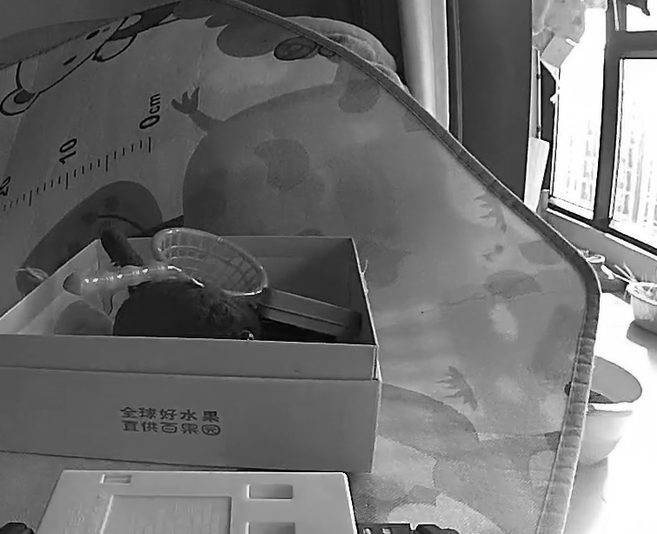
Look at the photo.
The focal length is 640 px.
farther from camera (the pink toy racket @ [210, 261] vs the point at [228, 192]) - The point at [228, 192]
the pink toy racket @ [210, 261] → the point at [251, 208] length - 4.2 inches
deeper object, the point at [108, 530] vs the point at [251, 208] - The point at [251, 208]
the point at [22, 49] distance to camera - 40.8 inches
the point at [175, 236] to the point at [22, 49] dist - 33.0 inches
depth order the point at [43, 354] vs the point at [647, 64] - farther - The point at [647, 64]
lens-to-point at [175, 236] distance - 17.1 inches
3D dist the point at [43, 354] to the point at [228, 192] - 11.1 inches
